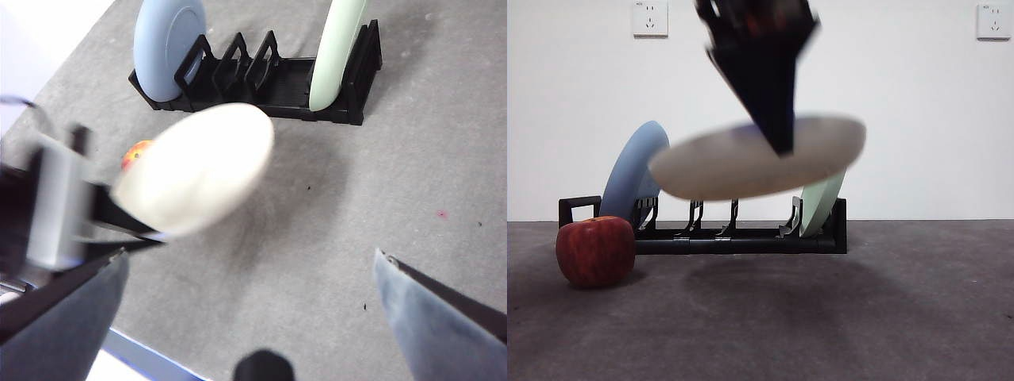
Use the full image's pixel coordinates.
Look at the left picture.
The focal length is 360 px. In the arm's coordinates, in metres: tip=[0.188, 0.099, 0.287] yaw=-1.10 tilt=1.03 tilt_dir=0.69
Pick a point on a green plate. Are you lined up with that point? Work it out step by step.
Green plate: at (336, 51)
Where the gripper would land, going straight down: (350, 375)
Error right in the image ≈ 0.043 m (measured parallel to the ground, though from here the point appears left of the landing spot)
Error up in the image ≈ 0.280 m
Image right, in the arm's axes = (cos(yaw), sin(yaw)) = (cos(-1.10), sin(-1.10)) = (0.454, -0.891)
Image up, in the arm's axes = (-sin(yaw), cos(yaw)) = (0.891, 0.454)
Move = error right × image right + error up × image up = 0.043 × (0.454, -0.891) + 0.280 × (0.891, 0.454) = (0.269, 0.089) m
New position = tip + move = (0.188, 0.099) + (0.269, 0.089) = (0.457, 0.188) m
Distance to move = √(0.269² + 0.089²) = 0.283 m
Lined up (within 0.02 m)? 0.283 ≥ 0.02, so no
